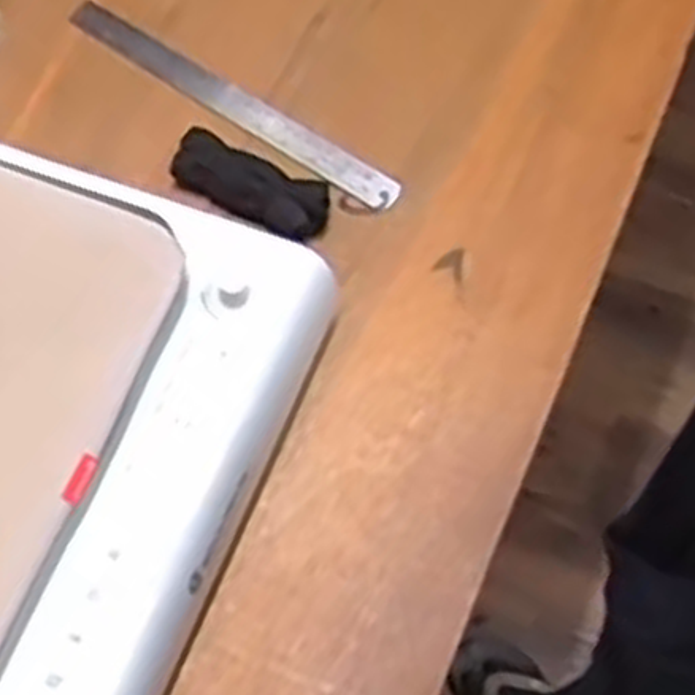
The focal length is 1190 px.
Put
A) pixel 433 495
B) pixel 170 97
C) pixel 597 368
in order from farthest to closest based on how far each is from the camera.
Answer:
pixel 597 368, pixel 170 97, pixel 433 495

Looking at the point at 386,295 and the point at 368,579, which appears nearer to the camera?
the point at 368,579

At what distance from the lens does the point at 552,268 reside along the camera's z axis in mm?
968

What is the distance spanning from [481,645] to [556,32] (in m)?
0.832

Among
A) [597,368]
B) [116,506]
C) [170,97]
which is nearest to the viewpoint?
[116,506]

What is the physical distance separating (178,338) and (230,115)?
25.9 cm

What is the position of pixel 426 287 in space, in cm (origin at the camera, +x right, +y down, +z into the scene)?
(6.0, -4.4, 94.8)

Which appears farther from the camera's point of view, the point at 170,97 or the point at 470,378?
the point at 170,97

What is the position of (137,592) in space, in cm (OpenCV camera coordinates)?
(-13.9, 16.2, 76.9)

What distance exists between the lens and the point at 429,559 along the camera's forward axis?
2.802 feet

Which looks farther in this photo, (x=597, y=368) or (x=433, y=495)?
(x=597, y=368)

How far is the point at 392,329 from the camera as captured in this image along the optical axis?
93.7cm

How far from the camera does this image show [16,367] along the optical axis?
791 millimetres

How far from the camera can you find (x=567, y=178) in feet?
3.318

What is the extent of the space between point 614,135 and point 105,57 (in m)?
0.426

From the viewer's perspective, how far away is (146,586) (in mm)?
773

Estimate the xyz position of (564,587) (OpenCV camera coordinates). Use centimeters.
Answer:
(30.6, 33.9, 167.1)

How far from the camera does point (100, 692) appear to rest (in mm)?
739

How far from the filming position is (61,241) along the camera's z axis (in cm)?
82.4

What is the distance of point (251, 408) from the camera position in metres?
0.839

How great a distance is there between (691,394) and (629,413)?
4.68 inches

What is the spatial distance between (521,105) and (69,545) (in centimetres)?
54.6

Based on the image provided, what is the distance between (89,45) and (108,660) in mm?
545
